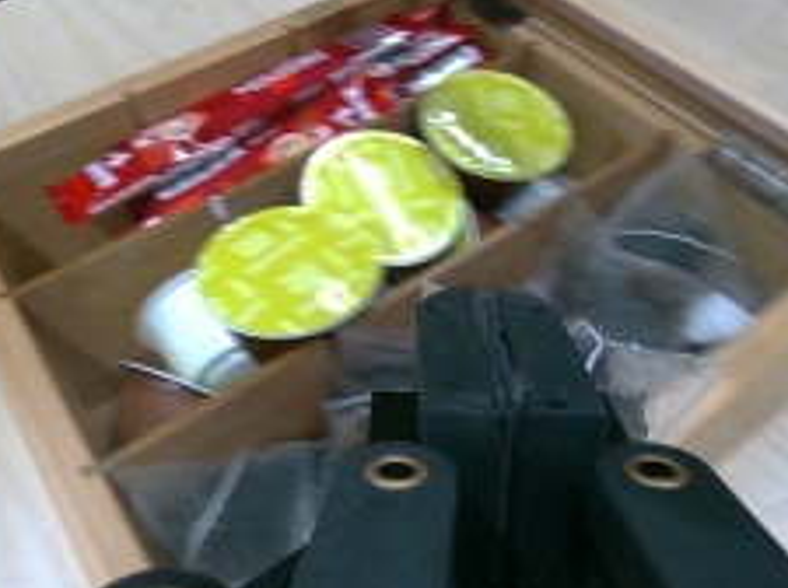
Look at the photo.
need width of the lid at 285,264
Use a full sentence.
The real width of the lid at 285,264 is roughly 2.0 inches.
What is the depth value of the box at 54,278? Use a full sentence.
The depth of the box at 54,278 is 8.9 inches.
need distance the box at 54,278 to the lid at 285,264
Reply in plain English.
Straight-line distance, the box at 54,278 to the lid at 285,264: 2.8 inches.
